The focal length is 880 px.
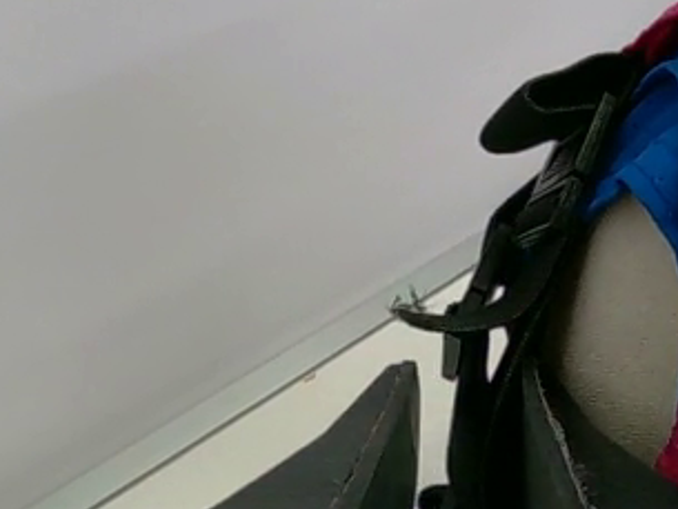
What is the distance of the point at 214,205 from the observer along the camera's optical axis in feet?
1.517

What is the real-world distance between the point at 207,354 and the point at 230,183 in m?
0.129

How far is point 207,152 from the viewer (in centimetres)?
43.6

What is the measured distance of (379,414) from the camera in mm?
117

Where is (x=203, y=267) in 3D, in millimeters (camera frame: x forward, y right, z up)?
(489, -72, -8)

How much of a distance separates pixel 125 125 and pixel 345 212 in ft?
0.576

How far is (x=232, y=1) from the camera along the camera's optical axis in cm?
38.6

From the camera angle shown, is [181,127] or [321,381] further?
[321,381]

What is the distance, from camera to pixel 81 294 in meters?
0.444

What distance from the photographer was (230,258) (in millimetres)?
497

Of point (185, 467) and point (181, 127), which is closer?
point (181, 127)

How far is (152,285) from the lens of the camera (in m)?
0.472

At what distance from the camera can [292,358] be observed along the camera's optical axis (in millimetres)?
578

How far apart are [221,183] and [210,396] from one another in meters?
0.166

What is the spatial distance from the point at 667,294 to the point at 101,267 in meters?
0.369

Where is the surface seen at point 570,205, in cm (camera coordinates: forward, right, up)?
(12.4, 3.4, 0.7)

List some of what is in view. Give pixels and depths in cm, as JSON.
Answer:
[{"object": "black back strap", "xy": [505, 292], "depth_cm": 13.2}]

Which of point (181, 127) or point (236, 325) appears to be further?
point (236, 325)
